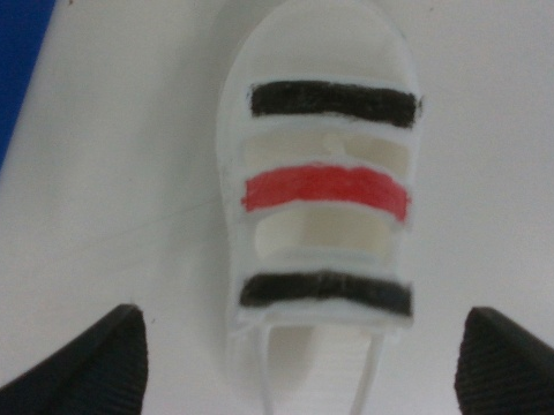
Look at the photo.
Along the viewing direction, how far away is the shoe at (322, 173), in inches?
about 4.9 in
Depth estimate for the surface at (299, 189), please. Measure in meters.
about 0.123 m
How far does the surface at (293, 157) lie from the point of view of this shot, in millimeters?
about 130 mm
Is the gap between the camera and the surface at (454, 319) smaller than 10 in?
yes
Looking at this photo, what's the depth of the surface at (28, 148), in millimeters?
about 150 mm
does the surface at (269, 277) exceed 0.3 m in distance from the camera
no
